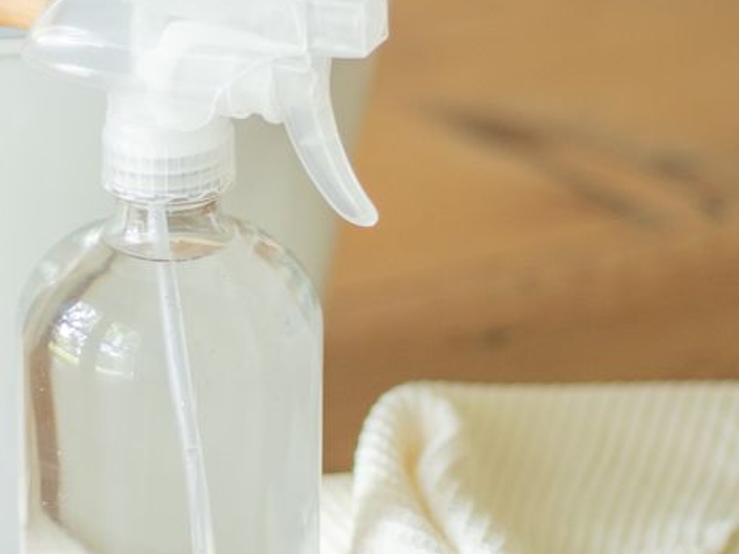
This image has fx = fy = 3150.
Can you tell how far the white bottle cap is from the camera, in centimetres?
Around 76.4cm.
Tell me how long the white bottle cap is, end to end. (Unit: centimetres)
Around 3.2cm.
